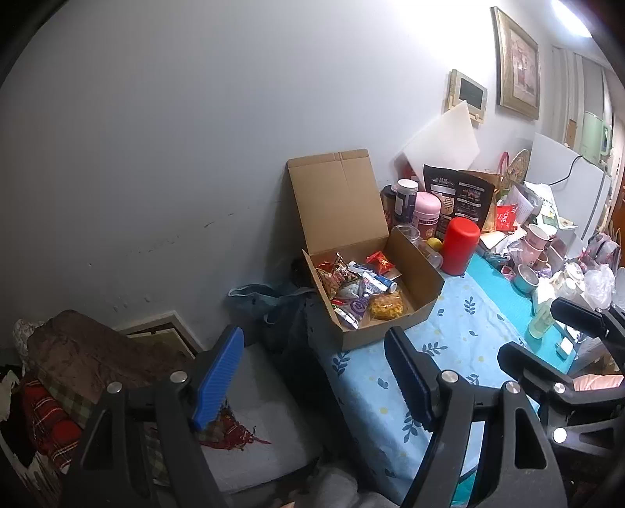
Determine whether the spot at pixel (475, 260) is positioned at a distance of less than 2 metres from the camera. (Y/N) Y.
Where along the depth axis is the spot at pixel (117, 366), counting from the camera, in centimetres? Looks like 45.2 centimetres.
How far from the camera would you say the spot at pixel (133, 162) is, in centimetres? Around 41.3 centimetres.
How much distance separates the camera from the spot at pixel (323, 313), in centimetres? Its depth is about 54.0 centimetres.
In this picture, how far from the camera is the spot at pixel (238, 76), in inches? 15.3 inches or so.
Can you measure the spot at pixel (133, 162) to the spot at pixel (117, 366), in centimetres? Around 53.5 centimetres.
